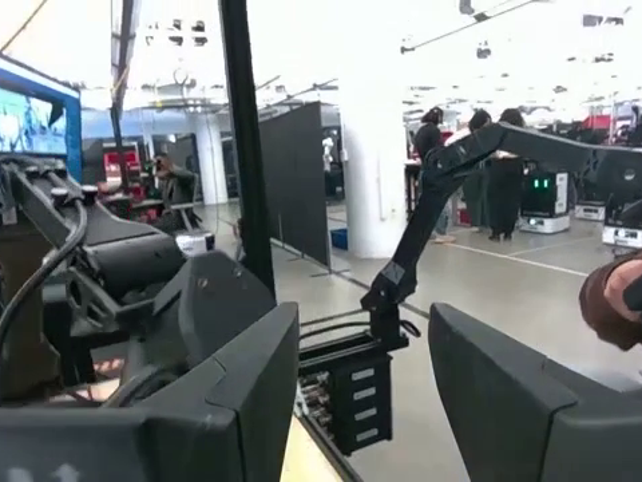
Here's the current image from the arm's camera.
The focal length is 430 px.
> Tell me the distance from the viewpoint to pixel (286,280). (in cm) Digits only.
415.7
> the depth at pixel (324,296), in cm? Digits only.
362.2
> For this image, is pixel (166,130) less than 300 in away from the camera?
Yes
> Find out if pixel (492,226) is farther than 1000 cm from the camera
No
